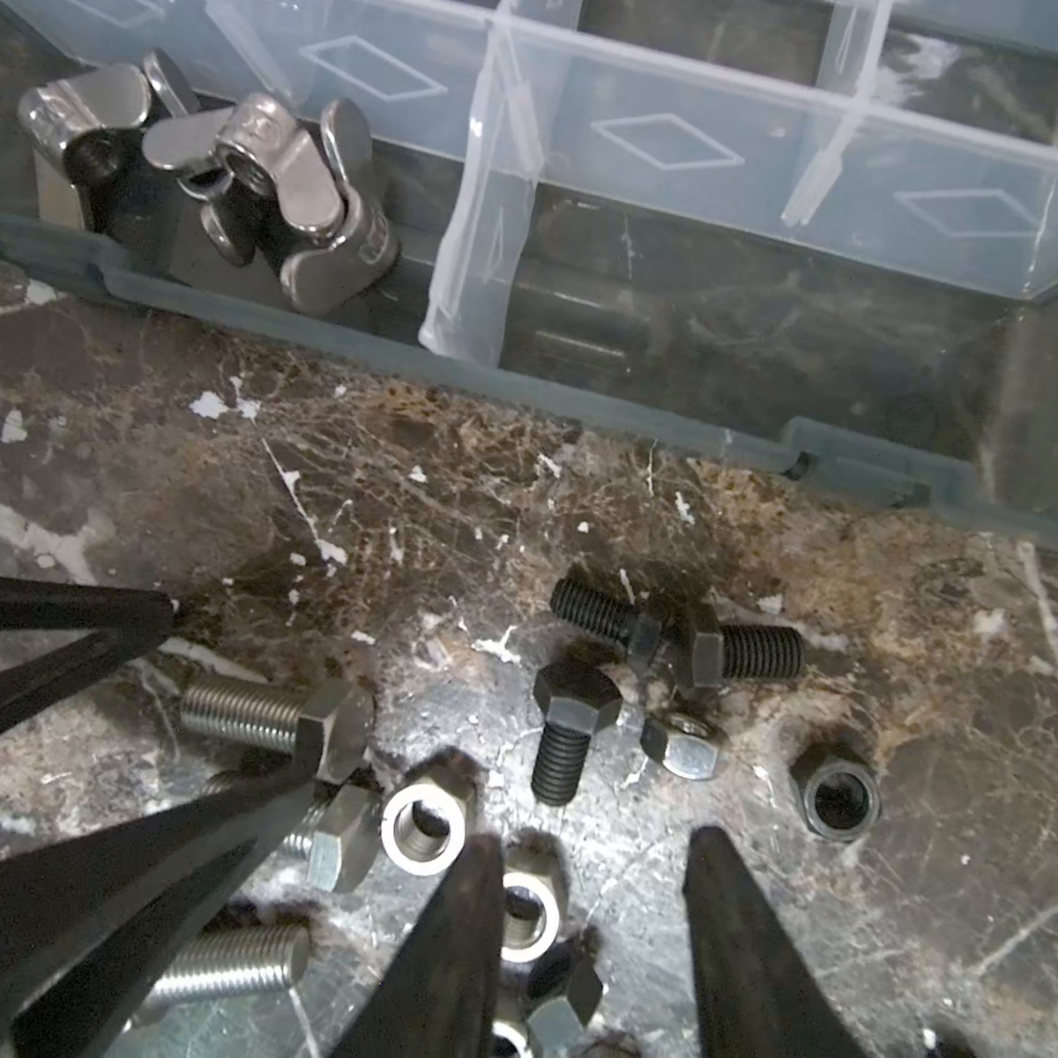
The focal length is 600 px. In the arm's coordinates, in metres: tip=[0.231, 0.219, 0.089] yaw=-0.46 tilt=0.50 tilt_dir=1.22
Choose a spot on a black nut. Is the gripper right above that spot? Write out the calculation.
Black nut: at (835, 780)
Where the gripper would land: (611, 733)
Error right in the picture ≈ 0.062 m
Error up in the picture ≈ -0.013 m
Picture right, in the arm's axes = (cos(yaw), sin(yaw)) = (cos(-0.46), sin(-0.46)) = (0.896, -0.444)
Picture up, in the arm's axes = (-sin(yaw), cos(yaw)) = (0.444, 0.896)
Move = error right * picture right + error up * picture up = 0.062 * (0.896, -0.444) + (-0.013) * (0.444, 0.896) = (0.050, -0.039) m
Goal = tip + move = (0.231, 0.219) + (0.050, -0.039) = (0.281, 0.180) m
Length of the move = sqrt(0.050^2 + (-0.039)^2) = 0.063 m
Lined up (within 0.02 m)? 0.063 >= 0.02, so no
